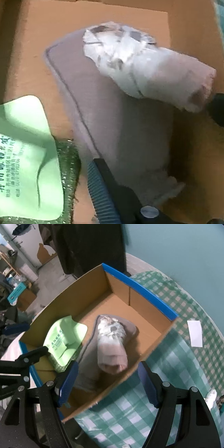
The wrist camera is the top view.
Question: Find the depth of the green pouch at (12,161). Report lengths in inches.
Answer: 8.4

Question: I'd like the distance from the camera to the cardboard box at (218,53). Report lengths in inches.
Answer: 8.0

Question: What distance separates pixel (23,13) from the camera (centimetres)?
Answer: 29.1

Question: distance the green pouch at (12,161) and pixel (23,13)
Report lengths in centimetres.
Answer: 19.2

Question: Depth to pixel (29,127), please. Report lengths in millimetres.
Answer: 261

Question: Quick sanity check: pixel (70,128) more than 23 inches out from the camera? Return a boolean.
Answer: false

